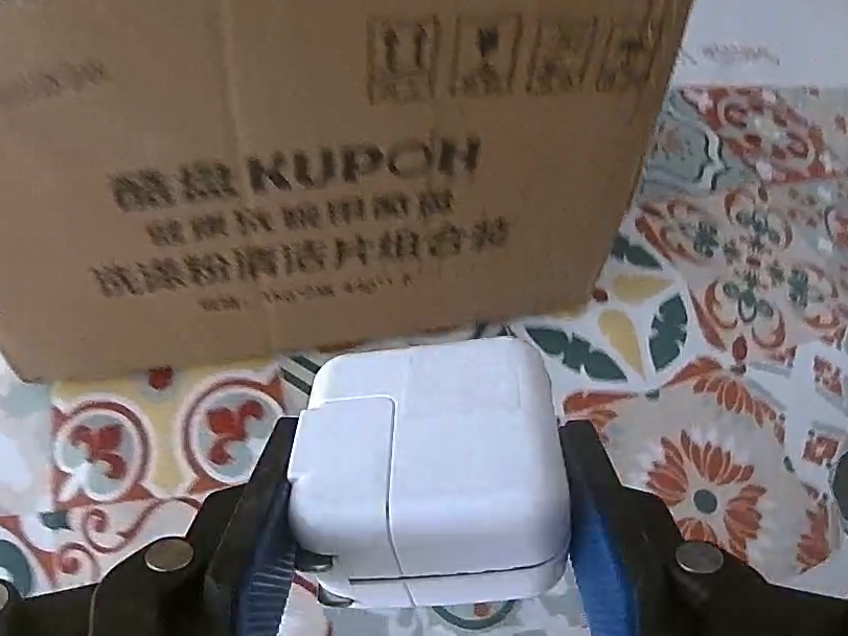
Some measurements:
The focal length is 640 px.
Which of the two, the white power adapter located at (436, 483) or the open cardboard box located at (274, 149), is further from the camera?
open cardboard box
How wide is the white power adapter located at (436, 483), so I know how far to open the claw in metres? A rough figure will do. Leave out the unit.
0.04
